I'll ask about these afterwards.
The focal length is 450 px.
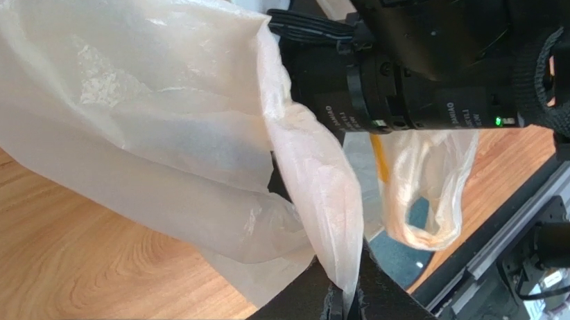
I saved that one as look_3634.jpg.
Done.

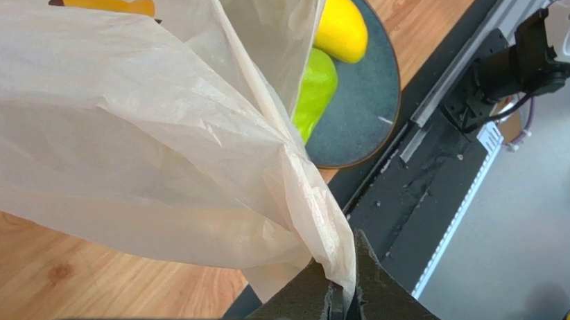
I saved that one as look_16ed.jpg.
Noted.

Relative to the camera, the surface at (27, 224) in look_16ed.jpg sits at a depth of 33.4 centimeters.
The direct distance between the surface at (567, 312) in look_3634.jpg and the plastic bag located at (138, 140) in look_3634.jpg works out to 68.1 centimeters.
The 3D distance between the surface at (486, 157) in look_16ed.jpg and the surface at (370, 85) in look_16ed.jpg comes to 21.8 centimeters.
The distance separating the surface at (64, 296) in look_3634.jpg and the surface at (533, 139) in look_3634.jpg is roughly 62.2 centimeters.
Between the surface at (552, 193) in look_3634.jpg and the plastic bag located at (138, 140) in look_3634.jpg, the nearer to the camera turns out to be the plastic bag located at (138, 140) in look_3634.jpg.
